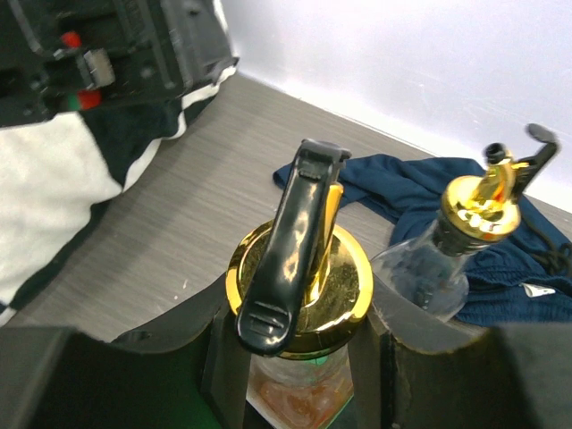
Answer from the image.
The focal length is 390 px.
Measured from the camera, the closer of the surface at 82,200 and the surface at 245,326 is the surface at 245,326.
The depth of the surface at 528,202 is 52.4 cm.
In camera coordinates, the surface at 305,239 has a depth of 9.1 cm.
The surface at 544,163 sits 14.9 cm from the camera.
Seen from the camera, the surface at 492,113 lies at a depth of 54.1 cm.
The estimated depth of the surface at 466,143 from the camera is 58.7 cm.
